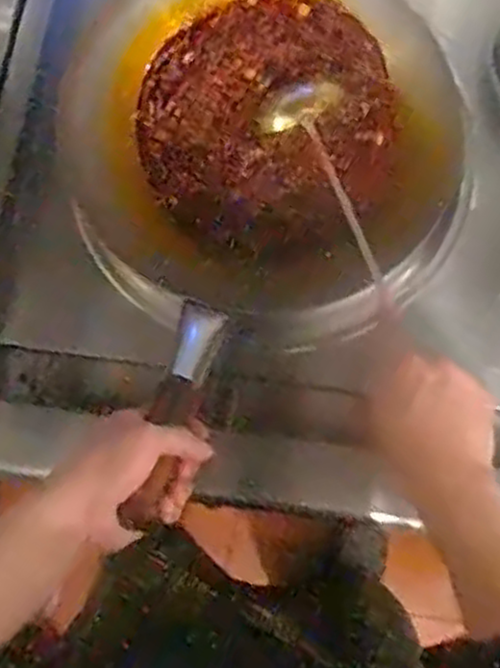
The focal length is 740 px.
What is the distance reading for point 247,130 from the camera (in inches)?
30.04

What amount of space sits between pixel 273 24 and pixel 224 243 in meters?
0.24

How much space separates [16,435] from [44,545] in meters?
0.40

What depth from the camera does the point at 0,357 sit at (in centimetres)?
86.0

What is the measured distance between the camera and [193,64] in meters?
0.77

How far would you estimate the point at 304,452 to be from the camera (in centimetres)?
83.3

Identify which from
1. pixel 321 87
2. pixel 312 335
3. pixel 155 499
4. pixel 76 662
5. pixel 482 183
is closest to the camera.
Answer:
pixel 76 662

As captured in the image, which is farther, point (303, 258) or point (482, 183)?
point (482, 183)

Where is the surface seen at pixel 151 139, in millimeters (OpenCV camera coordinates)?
(-103, -203, 761)

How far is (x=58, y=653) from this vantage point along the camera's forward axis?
47.4cm

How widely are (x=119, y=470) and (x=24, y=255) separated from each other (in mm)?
387

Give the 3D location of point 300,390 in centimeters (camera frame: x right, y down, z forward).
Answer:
(5.6, 5.9, 83.5)

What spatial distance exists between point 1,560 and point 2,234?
0.42 metres

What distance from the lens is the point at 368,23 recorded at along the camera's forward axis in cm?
93.8

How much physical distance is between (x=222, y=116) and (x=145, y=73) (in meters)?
0.10

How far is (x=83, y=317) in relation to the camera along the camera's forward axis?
0.87 metres

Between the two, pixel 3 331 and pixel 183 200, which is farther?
pixel 3 331

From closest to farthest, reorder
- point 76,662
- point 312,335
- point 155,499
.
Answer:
point 76,662, point 155,499, point 312,335

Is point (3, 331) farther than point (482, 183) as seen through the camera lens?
No

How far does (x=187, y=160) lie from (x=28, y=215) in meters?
0.19

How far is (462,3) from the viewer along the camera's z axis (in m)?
0.92

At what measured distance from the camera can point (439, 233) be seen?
816 millimetres

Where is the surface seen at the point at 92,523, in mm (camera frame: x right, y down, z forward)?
(-102, 121, 524)
